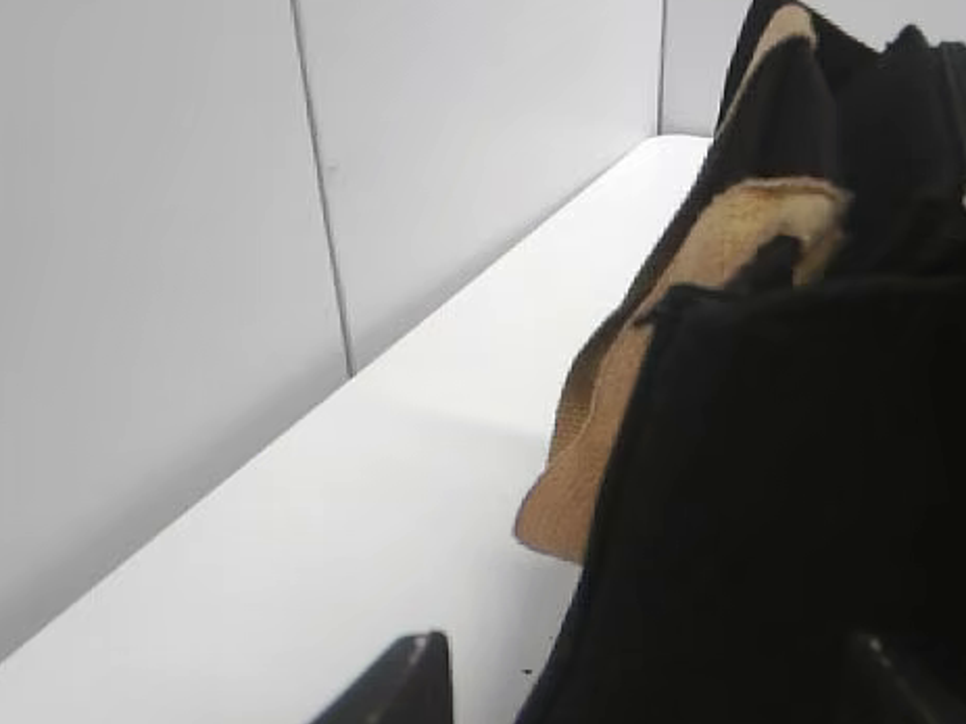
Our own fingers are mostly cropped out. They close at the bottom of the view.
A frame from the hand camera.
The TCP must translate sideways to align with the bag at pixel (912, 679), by 2.7 cm to the right.
